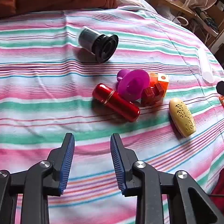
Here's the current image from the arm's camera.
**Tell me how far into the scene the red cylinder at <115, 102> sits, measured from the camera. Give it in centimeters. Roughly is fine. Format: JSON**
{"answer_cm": 19}

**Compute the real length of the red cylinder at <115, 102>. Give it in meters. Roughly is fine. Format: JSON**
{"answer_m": 0.07}

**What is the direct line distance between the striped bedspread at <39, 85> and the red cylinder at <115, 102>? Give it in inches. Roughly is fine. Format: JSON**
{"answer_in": 4}

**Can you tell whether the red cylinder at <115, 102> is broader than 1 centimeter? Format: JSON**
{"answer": true}

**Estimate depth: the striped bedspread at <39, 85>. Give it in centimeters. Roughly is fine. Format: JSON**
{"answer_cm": 20}

